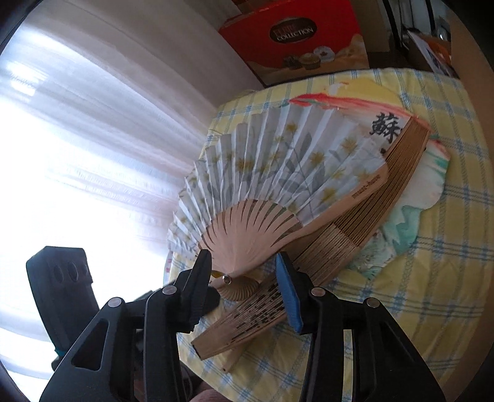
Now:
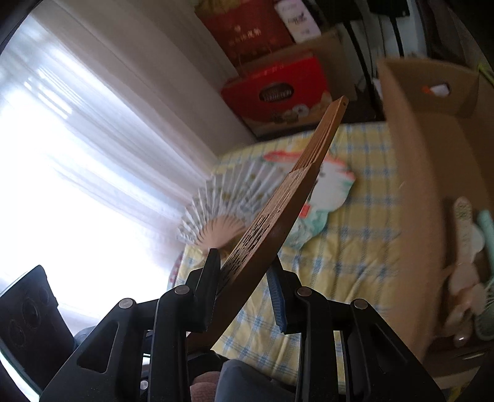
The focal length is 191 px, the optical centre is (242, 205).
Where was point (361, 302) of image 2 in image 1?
on the gripper
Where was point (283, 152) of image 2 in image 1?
[325, 96]
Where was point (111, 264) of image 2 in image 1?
[92, 262]
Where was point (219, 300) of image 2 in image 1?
on the gripper
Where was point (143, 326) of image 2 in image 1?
on the gripper
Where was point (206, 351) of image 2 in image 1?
on the gripper
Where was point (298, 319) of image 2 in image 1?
on the gripper
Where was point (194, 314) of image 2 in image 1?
on the gripper
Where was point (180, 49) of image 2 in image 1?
out of view
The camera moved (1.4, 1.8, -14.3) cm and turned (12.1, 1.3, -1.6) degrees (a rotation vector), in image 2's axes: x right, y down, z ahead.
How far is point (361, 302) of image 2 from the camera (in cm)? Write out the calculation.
Same point in image 1: it moves with the camera, so can't triangulate
Depth by eye ~ 6.5 cm
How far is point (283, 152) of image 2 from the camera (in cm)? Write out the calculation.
Same point in image 1: (325, 96)
Lens distortion: too large to triangulate
Depth by eye ~ 33.8 cm
